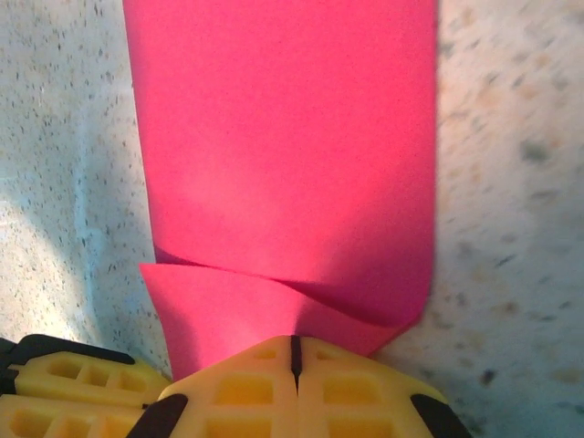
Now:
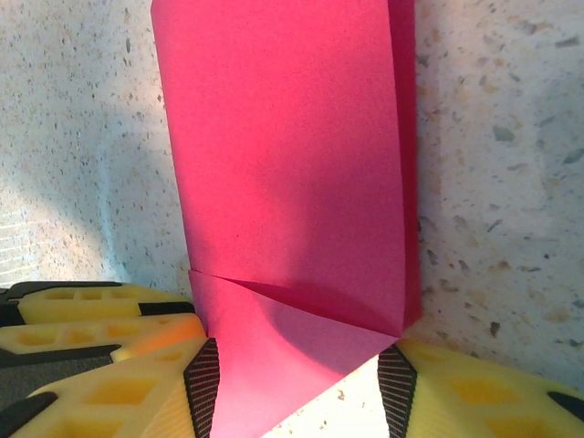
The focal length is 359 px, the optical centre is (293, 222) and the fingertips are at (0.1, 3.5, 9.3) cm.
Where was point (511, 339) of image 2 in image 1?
[506, 393]
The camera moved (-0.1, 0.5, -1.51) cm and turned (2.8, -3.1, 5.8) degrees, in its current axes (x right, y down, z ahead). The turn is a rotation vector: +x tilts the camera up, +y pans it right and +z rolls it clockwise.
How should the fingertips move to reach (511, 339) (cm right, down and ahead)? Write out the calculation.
Same point in image 1: (506, 393)
Lens distortion: small
Corrected for the turn = (506, 393) rotated by (-2.8, 3.1, -5.8) degrees = (557, 397)
Parallax in y = 397 − 339 = 58 px
Pixels from centre = 397 − 222 = 175 px
Depth = (focal length × move down − pixels from centre × move ahead) / parallax = (359 × 0.5 − 175 × (-1.51)) / 58 = (179.5 − (-264.25)) / 58 = 443.75 / 58 = 7.7 cm
Right of the camera = (x − centre x) × depth / focal length = (511 − 293) × 7.7 / 359 = 4.7 cm
Down from the camera = (y − centre y) × depth / focal length = (339 − 222) × 7.7 / 359 = 2.5 cm
Offset = (right, down, depth) − fingertips = (4.7, 2.5, 7.7) − (0.1, 3.5, 9.3) = (4.6, -1.0, -1.6) cm
Is that point where the fingertips would close? maybe
